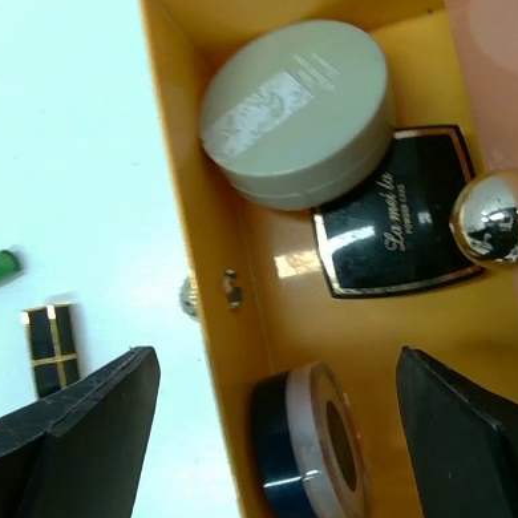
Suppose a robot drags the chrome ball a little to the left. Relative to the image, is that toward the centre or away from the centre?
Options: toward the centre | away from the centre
toward the centre
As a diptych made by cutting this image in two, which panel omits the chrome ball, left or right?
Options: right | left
left
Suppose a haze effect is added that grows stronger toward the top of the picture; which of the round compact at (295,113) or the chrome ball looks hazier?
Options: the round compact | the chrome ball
the round compact
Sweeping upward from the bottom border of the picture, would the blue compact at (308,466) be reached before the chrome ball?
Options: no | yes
yes
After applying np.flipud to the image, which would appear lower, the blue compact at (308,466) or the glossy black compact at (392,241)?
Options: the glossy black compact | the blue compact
the glossy black compact
